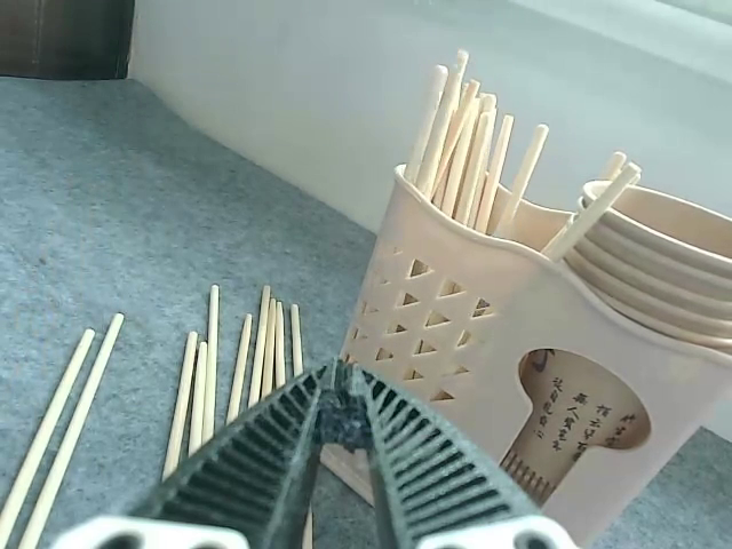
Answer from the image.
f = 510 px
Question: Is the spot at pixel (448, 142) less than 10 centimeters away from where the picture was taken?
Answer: no

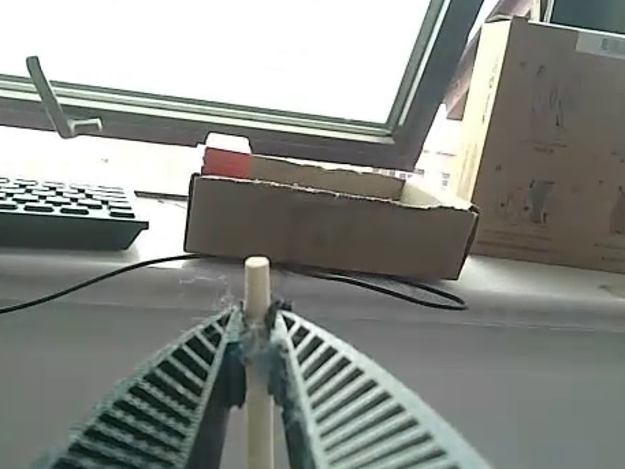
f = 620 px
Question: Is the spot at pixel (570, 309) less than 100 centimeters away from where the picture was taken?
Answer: yes

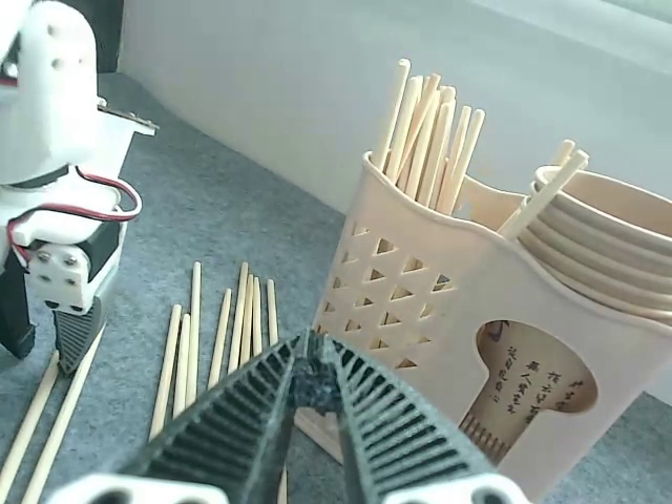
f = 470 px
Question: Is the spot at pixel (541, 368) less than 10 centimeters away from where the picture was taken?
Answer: no

